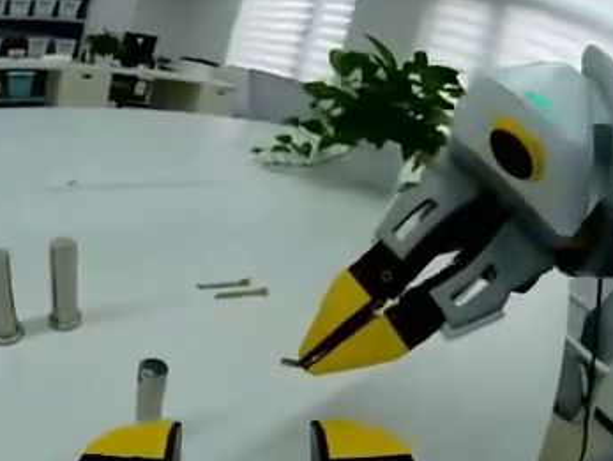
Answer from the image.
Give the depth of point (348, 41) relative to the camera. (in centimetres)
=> The depth is 292.2 centimetres.
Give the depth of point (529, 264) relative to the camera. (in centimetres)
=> The depth is 15.3 centimetres.
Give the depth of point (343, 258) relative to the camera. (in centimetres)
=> The depth is 48.4 centimetres.
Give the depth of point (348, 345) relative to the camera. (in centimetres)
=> The depth is 16.8 centimetres.
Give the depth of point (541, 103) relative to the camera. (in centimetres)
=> The depth is 11.3 centimetres.
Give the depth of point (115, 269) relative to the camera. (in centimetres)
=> The depth is 30.2 centimetres.
